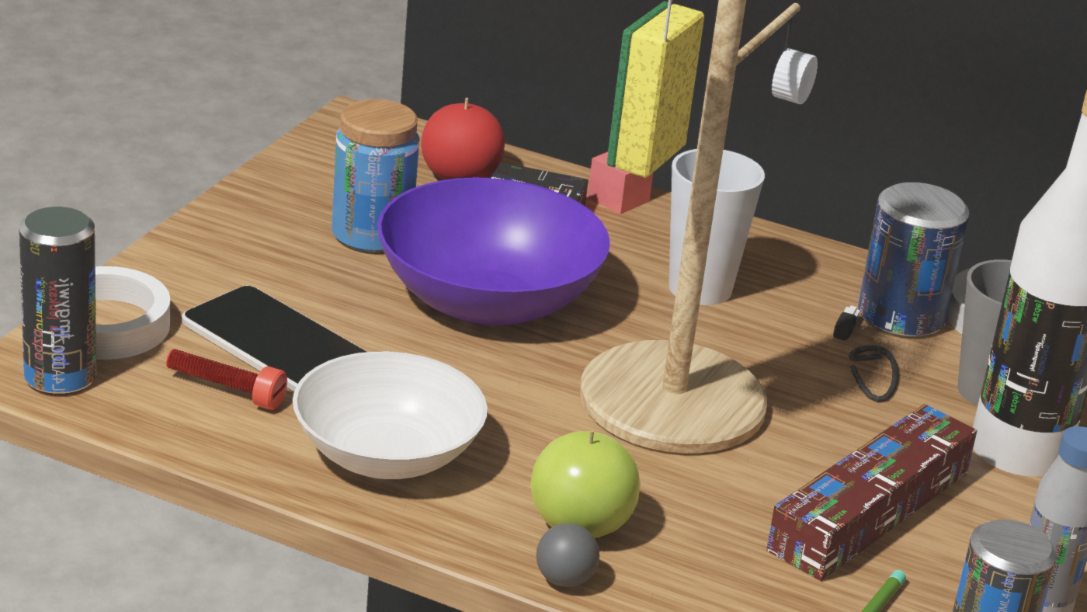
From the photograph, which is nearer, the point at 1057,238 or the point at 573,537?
the point at 573,537

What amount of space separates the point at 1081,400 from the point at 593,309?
40.3 centimetres

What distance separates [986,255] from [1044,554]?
2.495 ft

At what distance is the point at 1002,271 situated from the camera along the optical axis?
1.718m

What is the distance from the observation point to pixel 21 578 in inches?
110.52

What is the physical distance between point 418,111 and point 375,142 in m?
0.479

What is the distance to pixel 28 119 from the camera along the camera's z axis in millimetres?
3912

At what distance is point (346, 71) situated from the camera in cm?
421.3

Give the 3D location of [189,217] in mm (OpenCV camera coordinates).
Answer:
(-302, -76, 1857)

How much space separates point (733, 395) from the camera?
166.9cm

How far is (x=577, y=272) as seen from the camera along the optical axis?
178.9 centimetres

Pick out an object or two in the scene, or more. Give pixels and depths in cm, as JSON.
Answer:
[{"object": "cap", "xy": [794, 76], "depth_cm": 164.4}, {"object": "can", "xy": [58, 300], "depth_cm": 156.2}]

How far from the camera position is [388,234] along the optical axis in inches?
69.68

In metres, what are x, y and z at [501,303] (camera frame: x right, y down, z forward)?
(-0.032, -0.002, 1.687)

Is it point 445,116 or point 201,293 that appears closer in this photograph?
point 201,293

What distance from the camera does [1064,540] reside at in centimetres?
144.8

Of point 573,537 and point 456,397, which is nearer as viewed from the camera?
point 573,537

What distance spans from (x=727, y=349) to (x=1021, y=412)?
0.254 m
